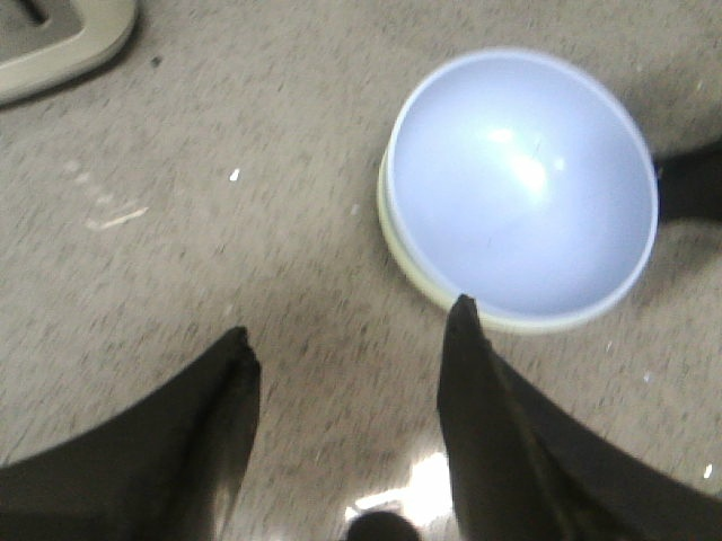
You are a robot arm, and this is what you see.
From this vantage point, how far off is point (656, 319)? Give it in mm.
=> 312mm
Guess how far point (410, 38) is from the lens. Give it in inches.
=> 14.0in
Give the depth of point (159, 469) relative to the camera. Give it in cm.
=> 6.2cm
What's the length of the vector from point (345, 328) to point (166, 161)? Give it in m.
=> 0.139m
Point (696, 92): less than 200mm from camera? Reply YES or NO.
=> NO
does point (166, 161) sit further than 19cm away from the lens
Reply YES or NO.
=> YES
